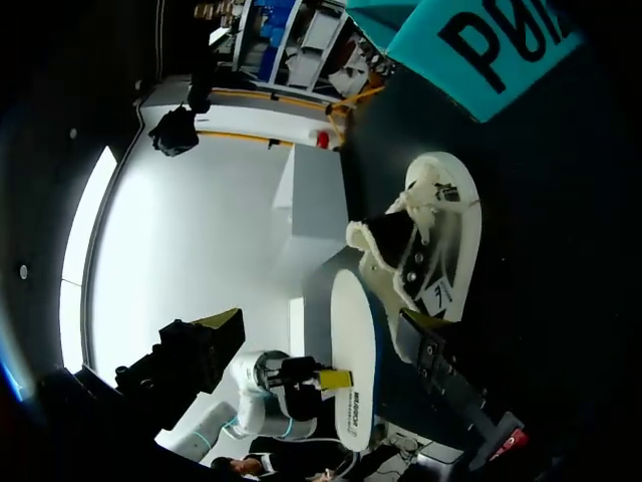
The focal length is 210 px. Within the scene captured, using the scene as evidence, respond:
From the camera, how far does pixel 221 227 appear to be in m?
1.648

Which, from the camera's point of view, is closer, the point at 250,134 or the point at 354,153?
the point at 354,153

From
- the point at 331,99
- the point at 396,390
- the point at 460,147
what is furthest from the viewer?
the point at 331,99

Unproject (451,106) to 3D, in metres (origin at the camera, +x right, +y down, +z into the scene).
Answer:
(0.189, -0.188, 0.218)

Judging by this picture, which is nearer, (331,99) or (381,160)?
(381,160)

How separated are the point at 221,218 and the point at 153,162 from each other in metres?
1.059

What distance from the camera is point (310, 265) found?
64.4 centimetres

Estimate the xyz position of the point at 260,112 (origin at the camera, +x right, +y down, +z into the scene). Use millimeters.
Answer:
(-626, -1293, 1862)

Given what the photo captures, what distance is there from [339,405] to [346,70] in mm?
2523

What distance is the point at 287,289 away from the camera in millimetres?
1677

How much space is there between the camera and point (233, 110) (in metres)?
1.777

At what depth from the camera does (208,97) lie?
63.26 inches

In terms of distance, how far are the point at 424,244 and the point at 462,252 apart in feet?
0.160

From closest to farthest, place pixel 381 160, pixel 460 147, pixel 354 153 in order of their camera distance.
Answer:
pixel 460 147, pixel 381 160, pixel 354 153

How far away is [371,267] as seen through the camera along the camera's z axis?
241 mm

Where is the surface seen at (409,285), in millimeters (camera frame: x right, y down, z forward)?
(84, 45, 184)

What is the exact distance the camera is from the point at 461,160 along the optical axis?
0.215m

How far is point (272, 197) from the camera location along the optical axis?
1884mm

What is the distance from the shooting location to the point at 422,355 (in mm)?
73

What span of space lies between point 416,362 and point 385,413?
335 mm

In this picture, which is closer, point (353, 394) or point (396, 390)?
point (353, 394)

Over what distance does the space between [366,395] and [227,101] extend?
2.405 m

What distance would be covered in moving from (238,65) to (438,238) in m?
2.456
